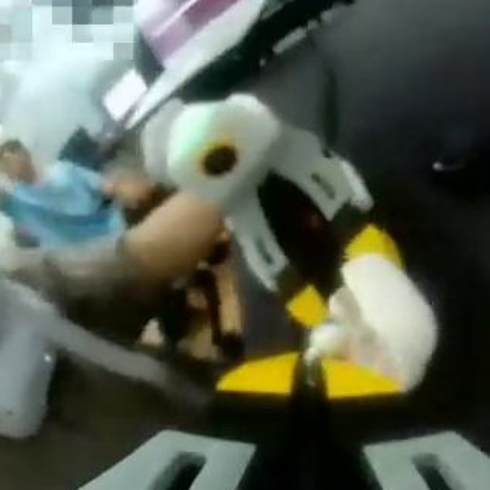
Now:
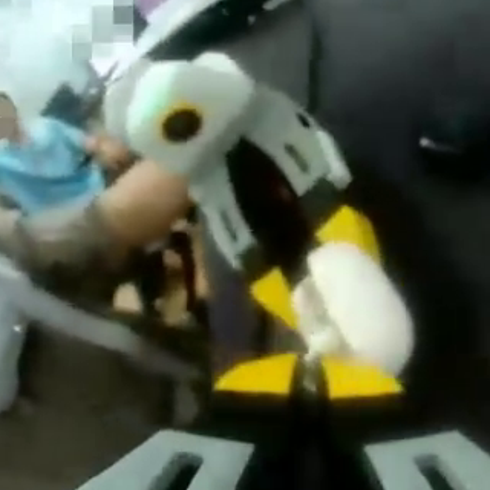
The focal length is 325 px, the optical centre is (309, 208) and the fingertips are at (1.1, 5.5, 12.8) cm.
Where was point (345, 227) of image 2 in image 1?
[371, 244]
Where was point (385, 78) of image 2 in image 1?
[396, 109]
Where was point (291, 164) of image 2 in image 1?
[319, 192]
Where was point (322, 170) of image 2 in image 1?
[346, 195]
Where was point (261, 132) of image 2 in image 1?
[289, 165]
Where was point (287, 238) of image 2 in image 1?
[318, 259]
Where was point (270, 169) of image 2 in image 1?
[300, 197]
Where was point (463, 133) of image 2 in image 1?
[471, 154]
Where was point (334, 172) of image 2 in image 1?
[357, 196]
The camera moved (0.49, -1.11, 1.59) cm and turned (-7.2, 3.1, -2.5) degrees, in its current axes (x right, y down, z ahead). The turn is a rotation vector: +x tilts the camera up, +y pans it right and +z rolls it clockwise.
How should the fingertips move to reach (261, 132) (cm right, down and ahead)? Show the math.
Same point in image 1: (289, 165)
Lens distortion: too large to triangulate
Depth by eye ≈ 18.7 cm
Right of the camera ≈ -2.9 cm
Down from the camera ≈ -4.5 cm
Offset = (right, down, depth) − fingertips = (-2.9, -4.5, 18.7) − (1.1, 5.5, 12.8) = (-4.0, -10.0, 5.9) cm
Would closing now pinch that exact spot? no
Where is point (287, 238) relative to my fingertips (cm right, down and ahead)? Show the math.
Same point in image 1: (318, 259)
Lens distortion: small
Corrected for the turn = (318, 259) rotated by (7.2, -3.1, 2.5) degrees = (299, 218)
Shift in y = 218 − 238 = -20 px
Pixels from centre = 218 − 208 = 10 px
Depth = (focal length × move down − pixels from centre × move ahead) ÷ shift = (325 × (-1.11) − 10 × 1.59) ÷ (-20) = (-360.75 − 15.9) ÷ (-20) = -376.65 ÷ (-20) = 18.8 cm
Right of the camera = (x − centre x) × depth ÷ focal length = (287 − 309) × 18.8 ÷ 325 = -1.3 cm
Down from the camera = (y − centre y) × depth ÷ focal length = (238 − 208) × 18.8 ÷ 325 = 1.7 cm
Offset = (right, down, depth) − fingertips = (-1.3, 1.7, 18.8) − (1.1, 5.5, 12.8) = (-2.4, -3.8, 6.0) cm
Would closing now pinch that exact spot? no
